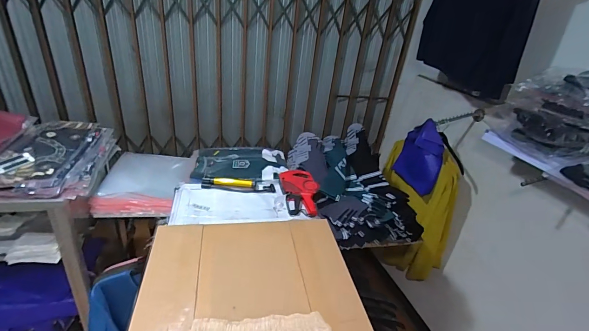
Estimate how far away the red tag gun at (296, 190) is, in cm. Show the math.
Endpoints: (295, 169), (295, 215)
True size ~ 15.9 cm
Apparent size = 215 - 169 = 46 px
Focal length ~ 320 px
Depth = focal length * true size / apparent size = 320 * 15.9 / 46 = 110.6 cm
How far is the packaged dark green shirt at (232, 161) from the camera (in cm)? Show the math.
Endpoints: (195, 165), (286, 161)
True size ~ 36.7 cm
Apparent size = sqrt((286 - 195)**2 + (165 - 161)**2) = 91 px
Depth = focal length * true size / apparent size = 320 * 36.7 / 91 = 129.1 cm
